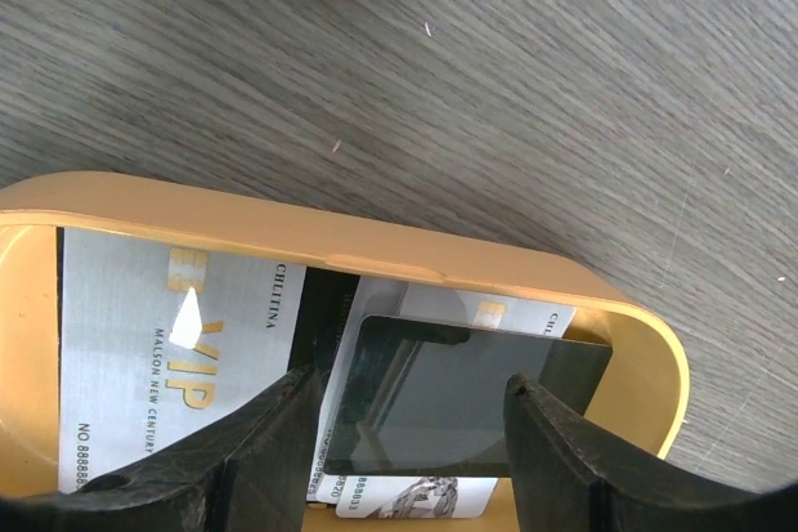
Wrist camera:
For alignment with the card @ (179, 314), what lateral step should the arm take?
left by 2.2 inches
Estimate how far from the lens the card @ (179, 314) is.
5.4 inches
